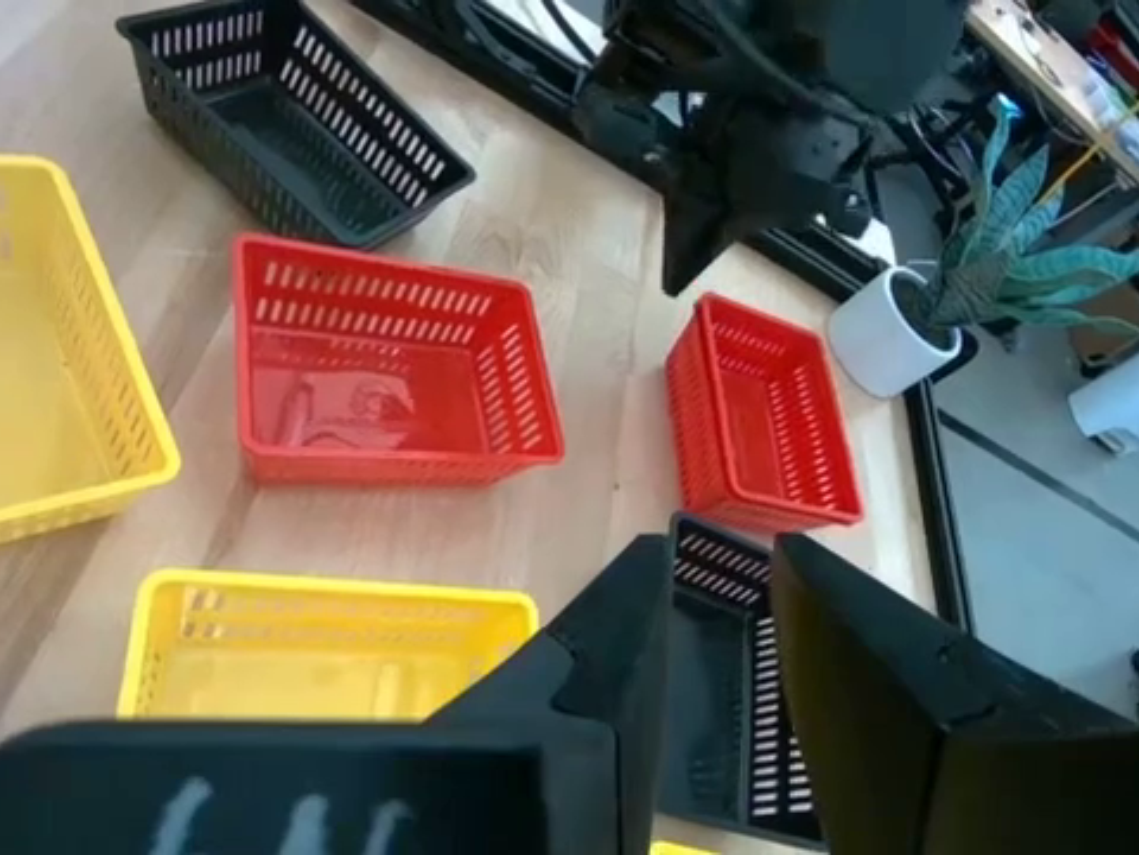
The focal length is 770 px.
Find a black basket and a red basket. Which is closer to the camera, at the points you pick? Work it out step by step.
Black basket: at (264, 96), depth: about 46.1 cm
Red basket: at (395, 381), depth: about 41.8 cm
Depths: 41.8 < 46.1
Answer: red basket
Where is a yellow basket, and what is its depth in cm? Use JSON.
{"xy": [27, 435], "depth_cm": 30.9}
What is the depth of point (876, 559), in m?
0.58
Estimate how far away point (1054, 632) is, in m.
2.23
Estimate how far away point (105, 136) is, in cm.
39.1
